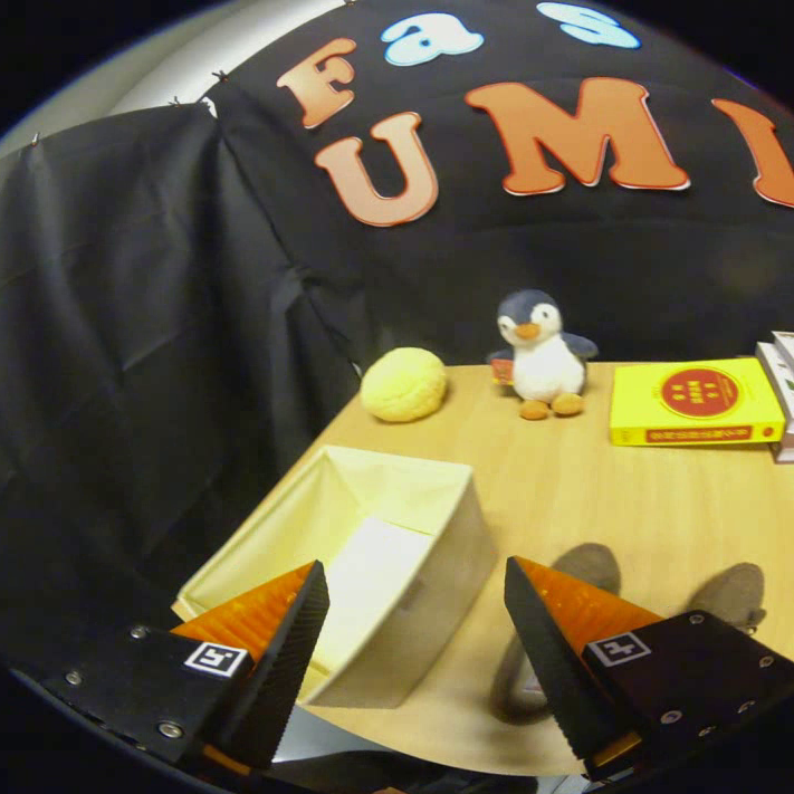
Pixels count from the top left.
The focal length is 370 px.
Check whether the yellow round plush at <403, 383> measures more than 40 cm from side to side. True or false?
false
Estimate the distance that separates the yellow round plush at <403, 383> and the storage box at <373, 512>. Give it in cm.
26.9
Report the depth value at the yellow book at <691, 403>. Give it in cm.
40.8
